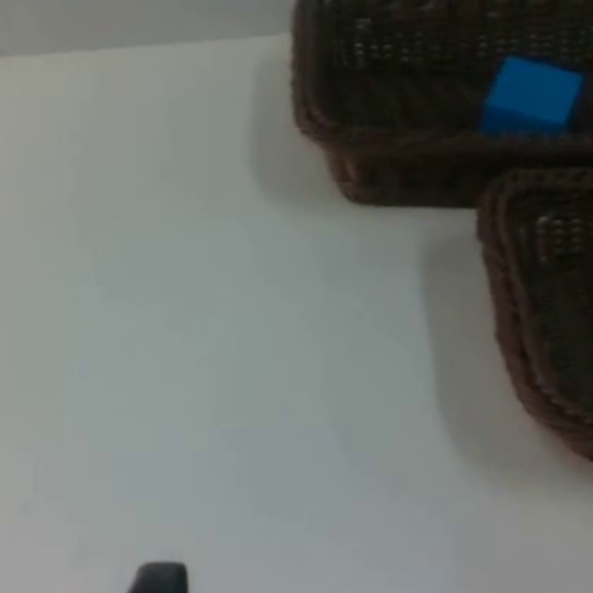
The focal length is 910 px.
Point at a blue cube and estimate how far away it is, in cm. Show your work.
Pixel: (531, 95)
Opposite edges: (488, 93), (574, 107)
Span in pixels = sqrt((574 - 488)**2 + (107 - 93)**2) = 87 px
Real span ~ 5.2 cm
Distance from the camera = focal length * real span / span in pixels = 910 * 5.2 / 87 = 54.4 cm
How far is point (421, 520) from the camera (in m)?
0.45
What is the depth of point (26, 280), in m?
0.57
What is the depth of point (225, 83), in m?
0.71
